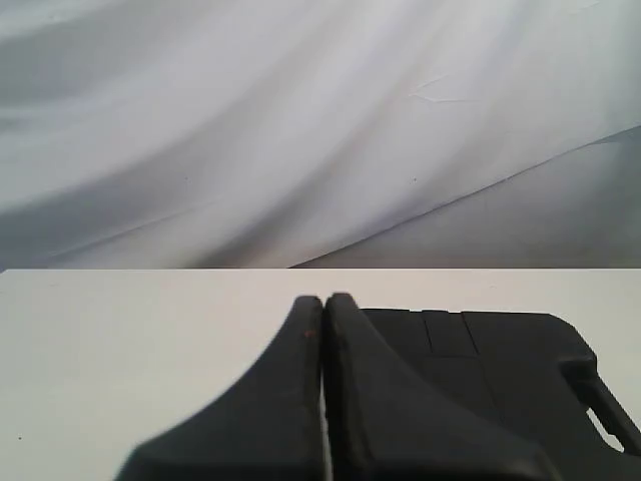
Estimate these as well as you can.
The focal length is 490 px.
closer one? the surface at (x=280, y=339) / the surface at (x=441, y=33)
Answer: the surface at (x=280, y=339)
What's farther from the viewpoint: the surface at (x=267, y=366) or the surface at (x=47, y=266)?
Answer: the surface at (x=47, y=266)
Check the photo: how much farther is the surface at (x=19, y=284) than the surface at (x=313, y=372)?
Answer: 59.5 cm
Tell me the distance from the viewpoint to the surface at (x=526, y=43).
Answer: 88.4 cm
